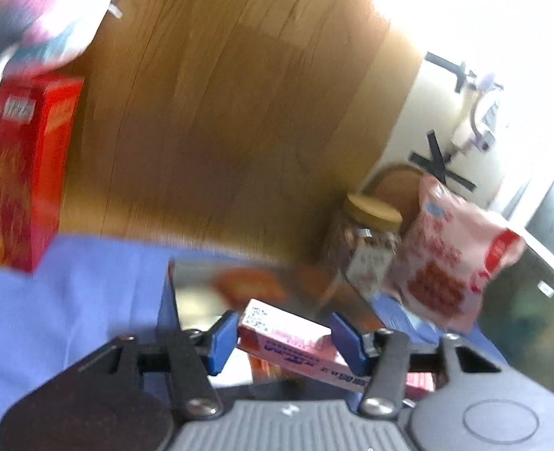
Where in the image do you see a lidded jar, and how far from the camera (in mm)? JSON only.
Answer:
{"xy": [366, 244], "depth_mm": 401}

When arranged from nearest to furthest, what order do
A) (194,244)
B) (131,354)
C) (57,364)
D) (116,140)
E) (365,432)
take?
(365,432)
(131,354)
(57,364)
(116,140)
(194,244)

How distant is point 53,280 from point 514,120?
863 millimetres

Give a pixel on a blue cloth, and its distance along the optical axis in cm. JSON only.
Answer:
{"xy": [62, 313], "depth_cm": 21.7}

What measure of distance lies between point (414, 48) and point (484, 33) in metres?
0.204

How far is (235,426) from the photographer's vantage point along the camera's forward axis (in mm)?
51

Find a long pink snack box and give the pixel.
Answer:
[294, 339]

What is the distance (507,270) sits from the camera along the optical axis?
0.544m

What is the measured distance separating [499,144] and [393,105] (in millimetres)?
351

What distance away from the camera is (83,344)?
20.2 centimetres

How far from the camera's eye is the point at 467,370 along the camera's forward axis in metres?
0.070

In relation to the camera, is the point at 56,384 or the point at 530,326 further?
the point at 530,326

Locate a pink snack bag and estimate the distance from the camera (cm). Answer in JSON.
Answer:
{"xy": [450, 261], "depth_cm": 44.5}

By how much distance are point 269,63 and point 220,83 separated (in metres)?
0.063

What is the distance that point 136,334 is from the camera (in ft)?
0.801

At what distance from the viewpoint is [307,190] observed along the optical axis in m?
0.437

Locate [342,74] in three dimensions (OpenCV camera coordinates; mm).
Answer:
(82, -198, 346)

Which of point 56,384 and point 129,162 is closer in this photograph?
point 56,384

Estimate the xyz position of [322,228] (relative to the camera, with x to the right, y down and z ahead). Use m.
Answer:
(0.074, 0.004, 0.483)

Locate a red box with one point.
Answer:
(14, 172)

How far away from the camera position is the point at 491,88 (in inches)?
15.09

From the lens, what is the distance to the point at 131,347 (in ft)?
0.265

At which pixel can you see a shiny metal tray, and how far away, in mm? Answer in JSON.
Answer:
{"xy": [194, 285], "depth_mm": 232}
